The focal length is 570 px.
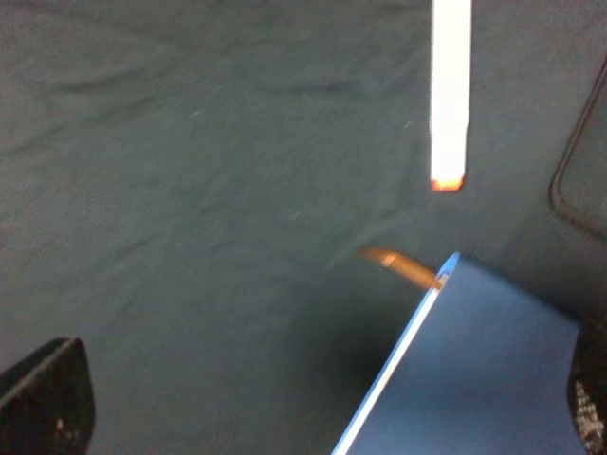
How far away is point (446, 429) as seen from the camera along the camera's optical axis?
282 mm

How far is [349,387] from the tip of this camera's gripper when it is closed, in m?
0.180

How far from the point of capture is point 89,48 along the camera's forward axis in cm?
27.9

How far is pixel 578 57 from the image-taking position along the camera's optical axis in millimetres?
296

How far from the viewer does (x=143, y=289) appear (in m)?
0.286

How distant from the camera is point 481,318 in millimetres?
282

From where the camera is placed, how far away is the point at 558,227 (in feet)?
0.981

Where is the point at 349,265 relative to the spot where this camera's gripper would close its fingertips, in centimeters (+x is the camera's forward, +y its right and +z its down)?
(16.9, 1.7, -1.2)

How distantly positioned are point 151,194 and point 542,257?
20.1 centimetres

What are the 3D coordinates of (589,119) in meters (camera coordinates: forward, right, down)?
(0.297, 0.143, -0.057)

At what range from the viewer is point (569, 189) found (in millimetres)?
298

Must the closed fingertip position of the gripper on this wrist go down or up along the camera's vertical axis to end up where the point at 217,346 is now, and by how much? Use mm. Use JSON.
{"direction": "down", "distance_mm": 28}

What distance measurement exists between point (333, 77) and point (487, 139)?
84mm

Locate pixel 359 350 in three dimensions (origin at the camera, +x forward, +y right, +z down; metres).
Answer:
(0.295, 0.026, 0.061)

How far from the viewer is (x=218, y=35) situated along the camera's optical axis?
283mm

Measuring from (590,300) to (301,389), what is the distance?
157 mm

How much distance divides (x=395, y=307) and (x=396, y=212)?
0.159 feet

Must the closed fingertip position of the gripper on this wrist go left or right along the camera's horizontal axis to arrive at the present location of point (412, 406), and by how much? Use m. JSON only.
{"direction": "right", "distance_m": 0.047}

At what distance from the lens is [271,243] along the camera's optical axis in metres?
0.289

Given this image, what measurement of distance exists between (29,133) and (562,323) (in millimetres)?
276

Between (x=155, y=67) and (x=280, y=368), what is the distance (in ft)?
0.529

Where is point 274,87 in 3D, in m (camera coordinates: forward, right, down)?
(0.286, -0.017, -0.071)
